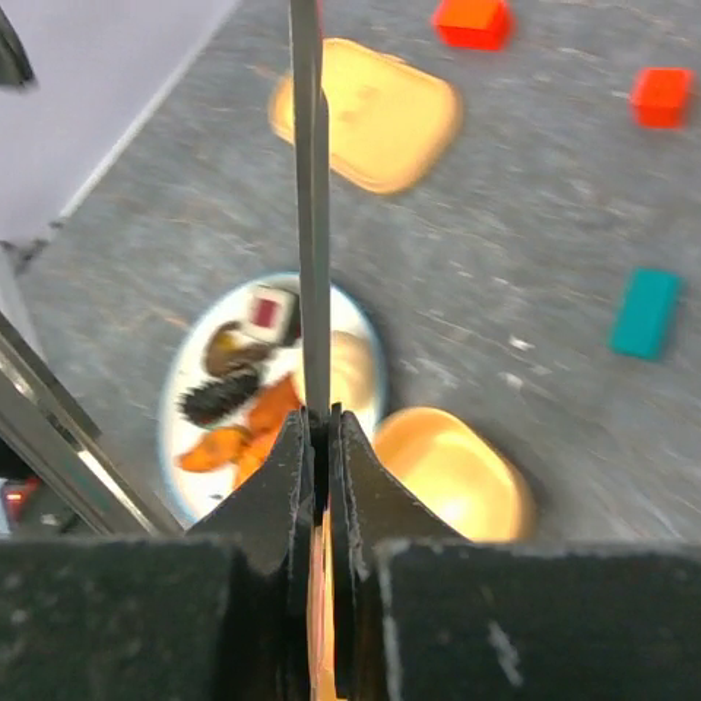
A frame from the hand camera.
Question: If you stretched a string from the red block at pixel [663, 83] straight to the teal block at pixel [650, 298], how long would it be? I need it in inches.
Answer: About 5.2 inches.

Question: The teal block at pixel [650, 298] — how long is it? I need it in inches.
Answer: That's around 2.0 inches.

